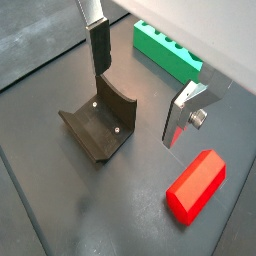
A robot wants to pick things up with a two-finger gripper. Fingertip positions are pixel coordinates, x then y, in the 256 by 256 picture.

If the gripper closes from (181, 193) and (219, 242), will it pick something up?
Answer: No

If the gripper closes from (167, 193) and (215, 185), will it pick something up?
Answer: No

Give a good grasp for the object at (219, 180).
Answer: [[178, 167], [211, 210]]

